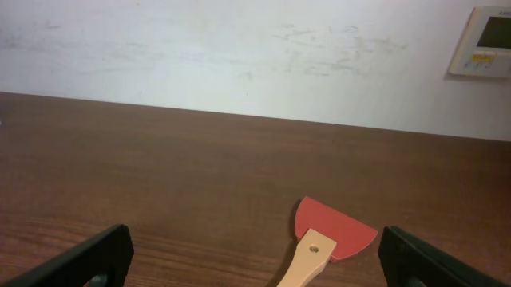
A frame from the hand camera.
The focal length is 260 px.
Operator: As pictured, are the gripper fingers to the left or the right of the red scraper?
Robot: left
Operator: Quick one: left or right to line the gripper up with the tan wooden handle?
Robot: right
